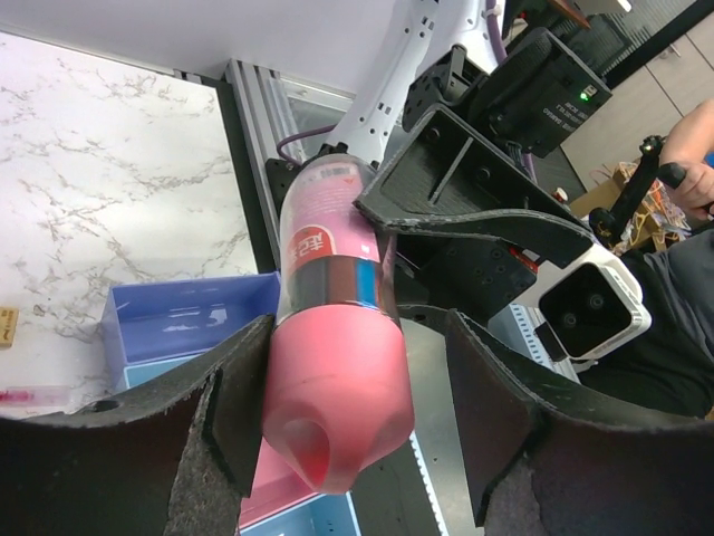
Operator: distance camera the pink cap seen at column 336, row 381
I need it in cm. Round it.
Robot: about 11 cm
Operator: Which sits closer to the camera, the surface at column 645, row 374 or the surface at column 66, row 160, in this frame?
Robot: the surface at column 66, row 160
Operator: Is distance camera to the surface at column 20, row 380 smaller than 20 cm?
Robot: no
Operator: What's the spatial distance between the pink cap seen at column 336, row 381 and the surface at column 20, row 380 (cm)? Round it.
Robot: about 39 cm
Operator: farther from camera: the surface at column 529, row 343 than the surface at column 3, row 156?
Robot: yes
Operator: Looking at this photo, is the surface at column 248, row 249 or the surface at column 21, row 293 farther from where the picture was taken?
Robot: the surface at column 248, row 249
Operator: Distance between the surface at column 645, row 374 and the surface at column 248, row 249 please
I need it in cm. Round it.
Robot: about 88 cm
